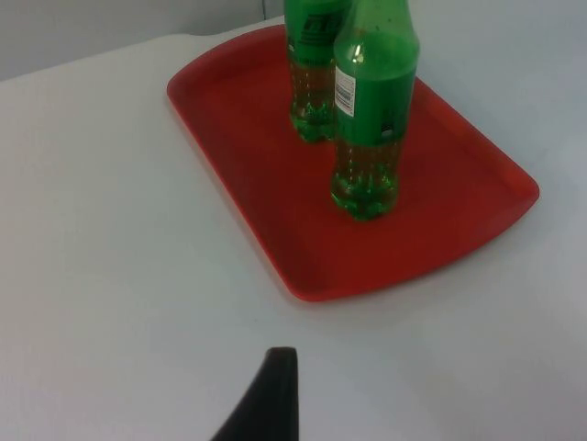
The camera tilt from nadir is 41 deg.
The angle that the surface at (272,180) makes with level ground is 0 deg.
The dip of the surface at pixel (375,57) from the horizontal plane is 45 deg.
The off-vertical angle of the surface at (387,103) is 2 deg.
